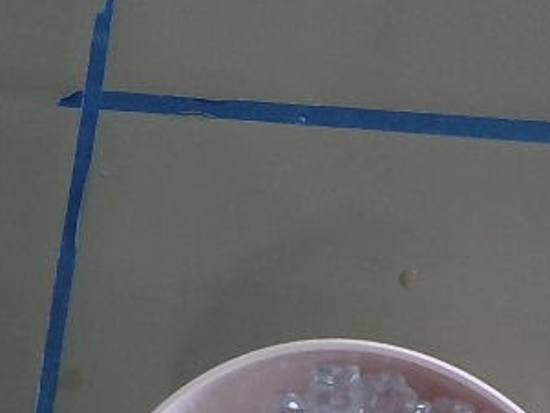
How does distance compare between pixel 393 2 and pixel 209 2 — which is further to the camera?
pixel 209 2

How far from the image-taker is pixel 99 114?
445 mm

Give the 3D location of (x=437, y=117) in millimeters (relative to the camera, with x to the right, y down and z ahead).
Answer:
(76, -41, 389)

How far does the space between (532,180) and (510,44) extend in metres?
0.06

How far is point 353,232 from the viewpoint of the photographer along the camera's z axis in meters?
0.40

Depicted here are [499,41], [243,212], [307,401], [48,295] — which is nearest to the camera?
[307,401]

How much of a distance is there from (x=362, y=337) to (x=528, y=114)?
0.13 m

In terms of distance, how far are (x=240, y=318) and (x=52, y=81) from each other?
0.16 m

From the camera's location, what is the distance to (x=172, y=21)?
435mm

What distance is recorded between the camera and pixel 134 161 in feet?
1.43

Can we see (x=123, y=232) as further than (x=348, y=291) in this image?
Yes

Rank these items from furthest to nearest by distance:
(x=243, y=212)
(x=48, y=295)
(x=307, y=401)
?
(x=48, y=295) > (x=243, y=212) > (x=307, y=401)

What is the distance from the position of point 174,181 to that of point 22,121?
0.302 ft

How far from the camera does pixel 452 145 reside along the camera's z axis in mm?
386

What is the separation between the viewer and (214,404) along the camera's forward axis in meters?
0.34

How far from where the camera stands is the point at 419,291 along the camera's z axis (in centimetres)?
38.8

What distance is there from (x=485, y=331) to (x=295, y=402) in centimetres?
9.1

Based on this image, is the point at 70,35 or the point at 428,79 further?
the point at 70,35

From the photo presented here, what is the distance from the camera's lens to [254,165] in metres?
0.42

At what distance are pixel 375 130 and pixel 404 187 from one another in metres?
0.03

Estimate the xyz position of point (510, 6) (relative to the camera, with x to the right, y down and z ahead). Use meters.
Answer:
(0.110, -0.093, 0.380)

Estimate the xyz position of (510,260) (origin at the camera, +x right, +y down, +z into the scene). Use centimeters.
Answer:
(10.6, 2.5, 37.6)

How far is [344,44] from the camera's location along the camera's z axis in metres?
0.41
